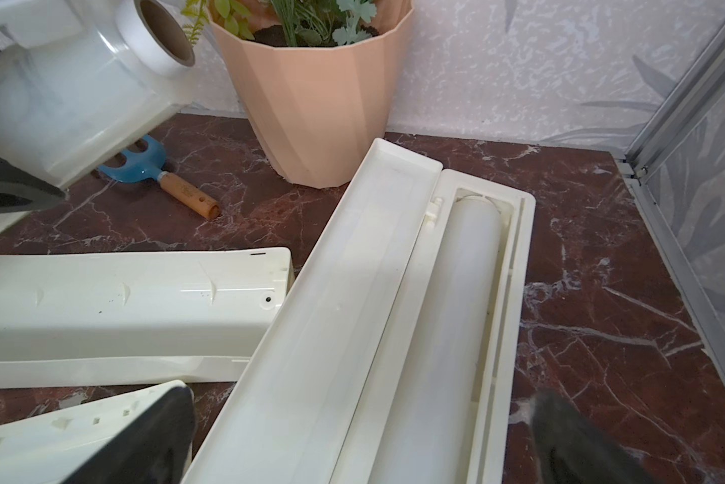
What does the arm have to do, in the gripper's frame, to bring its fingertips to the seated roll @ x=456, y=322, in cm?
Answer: 7.5 to the right, 10.7 down, 14.0 forward
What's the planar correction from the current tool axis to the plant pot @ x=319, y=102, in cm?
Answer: 3.9 to the left, 3.0 up
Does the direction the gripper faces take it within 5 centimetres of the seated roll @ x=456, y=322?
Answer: No.
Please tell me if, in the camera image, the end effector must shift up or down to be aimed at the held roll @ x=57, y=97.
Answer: up
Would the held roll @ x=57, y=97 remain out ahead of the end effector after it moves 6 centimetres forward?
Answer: Yes.
